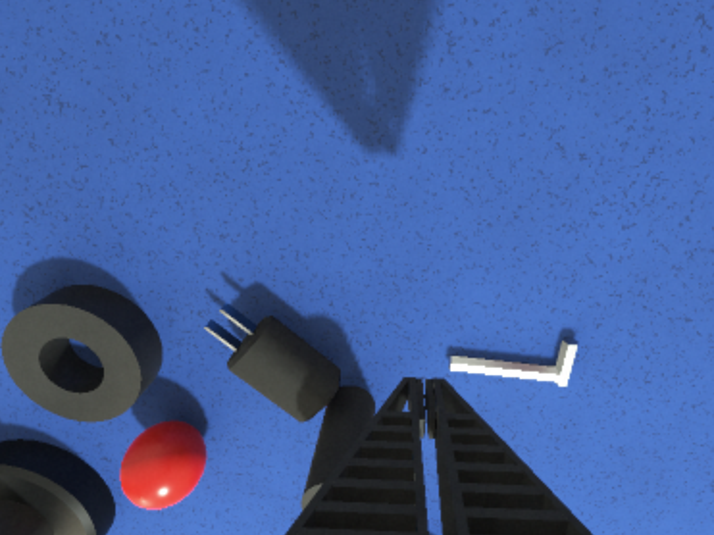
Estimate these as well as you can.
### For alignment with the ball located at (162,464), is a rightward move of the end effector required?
no

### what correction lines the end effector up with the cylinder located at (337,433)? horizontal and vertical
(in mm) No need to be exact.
35 millimeters left and 62 millimeters down

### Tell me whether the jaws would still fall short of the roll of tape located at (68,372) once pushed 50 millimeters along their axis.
yes

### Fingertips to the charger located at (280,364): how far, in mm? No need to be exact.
88 millimeters

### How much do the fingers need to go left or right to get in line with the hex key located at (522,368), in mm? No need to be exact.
53 millimeters right

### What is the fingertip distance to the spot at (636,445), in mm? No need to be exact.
168 millimeters

